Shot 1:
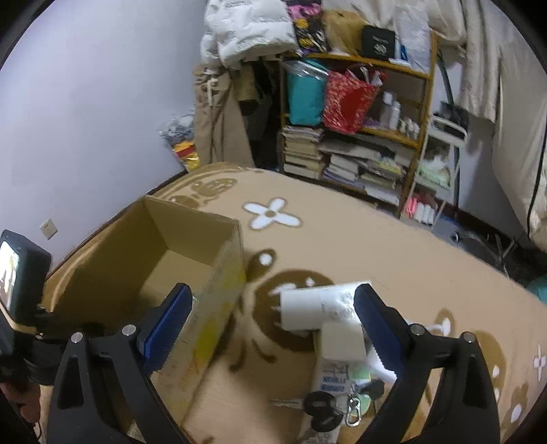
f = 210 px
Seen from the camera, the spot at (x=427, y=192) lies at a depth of 92.6 centimetres.
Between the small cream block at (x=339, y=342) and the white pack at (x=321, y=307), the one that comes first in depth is the small cream block.
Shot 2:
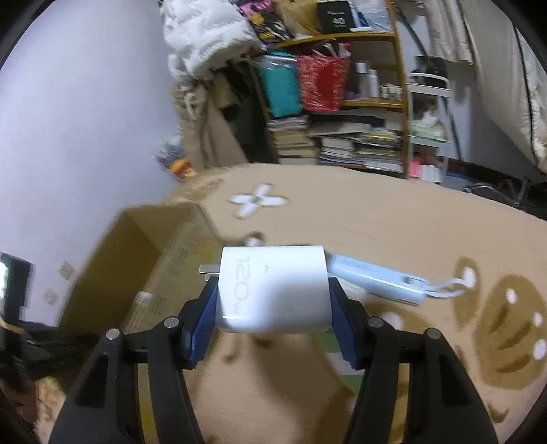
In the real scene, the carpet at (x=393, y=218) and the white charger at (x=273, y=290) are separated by 24.1 centimetres, point to point.
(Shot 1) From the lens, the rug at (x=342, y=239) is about 33.4 centimetres away.
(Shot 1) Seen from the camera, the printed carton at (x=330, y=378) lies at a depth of 16.9 centimetres.
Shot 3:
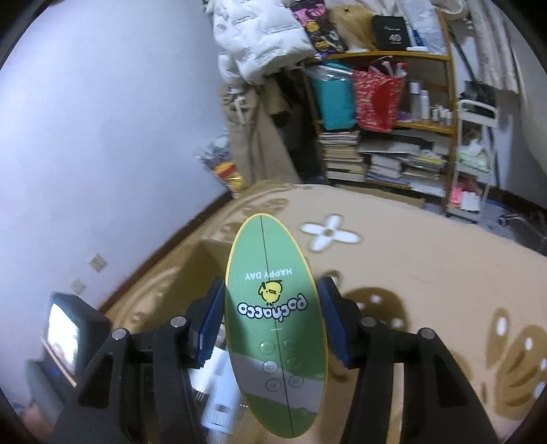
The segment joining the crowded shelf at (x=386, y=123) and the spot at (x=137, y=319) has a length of 102.5 centimetres.
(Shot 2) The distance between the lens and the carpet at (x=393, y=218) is 26.7 centimetres.
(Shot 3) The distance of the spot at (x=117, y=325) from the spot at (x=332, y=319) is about 47.7 centimetres.
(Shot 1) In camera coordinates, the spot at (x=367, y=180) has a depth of 99.9 centimetres.
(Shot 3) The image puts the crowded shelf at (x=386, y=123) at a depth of 69.4 centimetres.
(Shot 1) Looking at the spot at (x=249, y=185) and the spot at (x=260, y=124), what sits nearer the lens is the spot at (x=249, y=185).
